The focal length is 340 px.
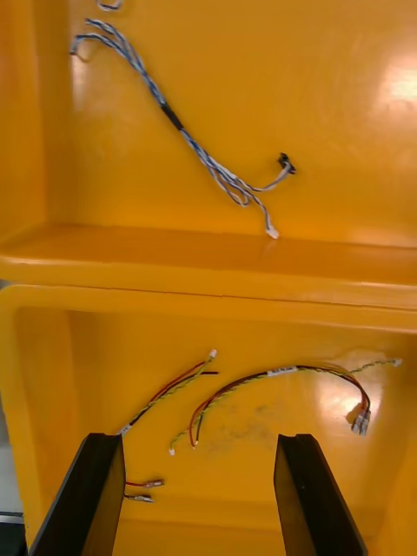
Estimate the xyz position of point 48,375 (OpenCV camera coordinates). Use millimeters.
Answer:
(-110, 71, 246)

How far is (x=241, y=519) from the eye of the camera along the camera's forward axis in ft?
1.12

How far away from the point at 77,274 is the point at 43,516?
0.20 metres

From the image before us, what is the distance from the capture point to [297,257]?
0.21m

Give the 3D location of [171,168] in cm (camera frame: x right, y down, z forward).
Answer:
(-1.9, -7.1, 22.5)

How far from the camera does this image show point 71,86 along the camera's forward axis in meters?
0.21

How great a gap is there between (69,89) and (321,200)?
17.6cm

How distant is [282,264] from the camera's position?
19.8 cm

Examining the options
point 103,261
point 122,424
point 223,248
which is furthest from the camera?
point 122,424

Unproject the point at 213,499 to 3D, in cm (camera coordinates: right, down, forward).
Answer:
(1.2, 21.7, 33.2)

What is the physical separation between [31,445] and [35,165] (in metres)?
0.19

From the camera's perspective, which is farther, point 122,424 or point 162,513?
point 162,513

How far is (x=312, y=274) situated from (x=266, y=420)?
0.546 ft

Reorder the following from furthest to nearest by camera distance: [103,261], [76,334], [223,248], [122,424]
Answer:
[122,424]
[76,334]
[223,248]
[103,261]

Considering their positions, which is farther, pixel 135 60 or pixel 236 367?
pixel 236 367

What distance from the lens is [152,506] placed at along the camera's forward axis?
0.34m

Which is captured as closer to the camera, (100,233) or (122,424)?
(100,233)

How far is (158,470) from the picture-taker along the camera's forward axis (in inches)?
12.59

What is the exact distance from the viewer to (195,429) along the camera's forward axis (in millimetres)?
301

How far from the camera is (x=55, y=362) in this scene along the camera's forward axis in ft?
0.85

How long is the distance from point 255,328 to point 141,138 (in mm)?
158

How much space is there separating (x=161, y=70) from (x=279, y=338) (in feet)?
0.66

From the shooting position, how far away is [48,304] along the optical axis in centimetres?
19.1
